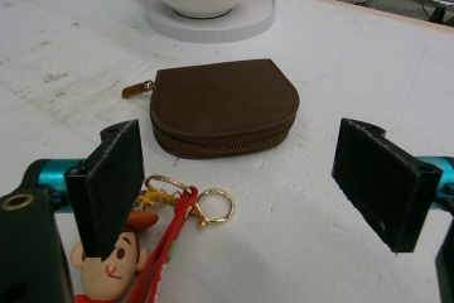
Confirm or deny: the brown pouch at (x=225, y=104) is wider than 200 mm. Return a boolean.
False
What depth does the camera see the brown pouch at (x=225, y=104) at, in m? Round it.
Somewhere near 0.19 m.
